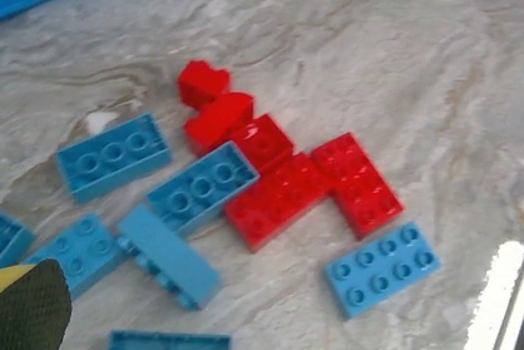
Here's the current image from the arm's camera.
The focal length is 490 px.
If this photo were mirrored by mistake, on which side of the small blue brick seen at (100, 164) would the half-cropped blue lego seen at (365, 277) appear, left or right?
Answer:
Left
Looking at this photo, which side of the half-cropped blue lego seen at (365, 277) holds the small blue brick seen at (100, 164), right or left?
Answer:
Left
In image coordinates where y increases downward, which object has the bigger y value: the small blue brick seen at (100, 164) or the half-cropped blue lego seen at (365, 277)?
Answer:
The half-cropped blue lego
